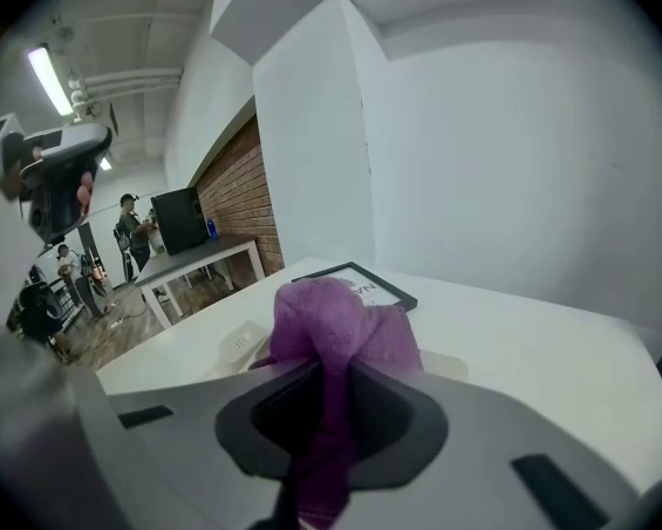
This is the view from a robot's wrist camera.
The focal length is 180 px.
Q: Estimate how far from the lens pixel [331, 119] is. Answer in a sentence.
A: Pixel [331, 119] sits about 33.7 cm away.
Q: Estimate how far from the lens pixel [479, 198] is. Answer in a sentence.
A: Pixel [479, 198] sits about 31.9 cm away.
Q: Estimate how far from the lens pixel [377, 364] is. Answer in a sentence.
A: Pixel [377, 364] sits about 8.7 cm away.
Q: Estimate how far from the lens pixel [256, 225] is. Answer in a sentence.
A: Pixel [256, 225] sits about 120.5 cm away.
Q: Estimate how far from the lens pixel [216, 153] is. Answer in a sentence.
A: Pixel [216, 153] sits about 111.6 cm away.
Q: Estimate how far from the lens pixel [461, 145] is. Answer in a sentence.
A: Pixel [461, 145] sits about 30.1 cm away.
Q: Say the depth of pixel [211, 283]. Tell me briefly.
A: Approximately 262.7 cm.
